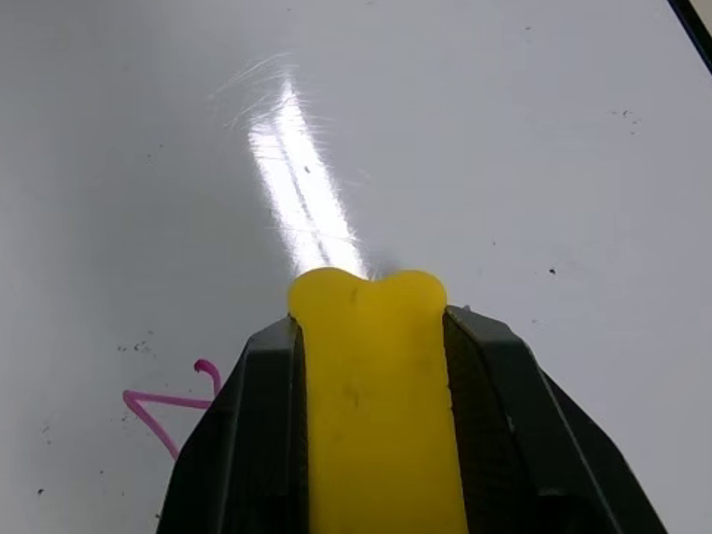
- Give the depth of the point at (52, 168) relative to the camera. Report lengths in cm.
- approx. 12.7 cm
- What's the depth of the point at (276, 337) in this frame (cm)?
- approx. 8.7 cm
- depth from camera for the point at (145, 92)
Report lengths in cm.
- approx. 13.3 cm
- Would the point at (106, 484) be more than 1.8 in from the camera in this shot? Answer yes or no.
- yes
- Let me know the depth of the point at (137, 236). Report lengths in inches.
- approx. 4.9 in
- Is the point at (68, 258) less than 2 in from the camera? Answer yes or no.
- no
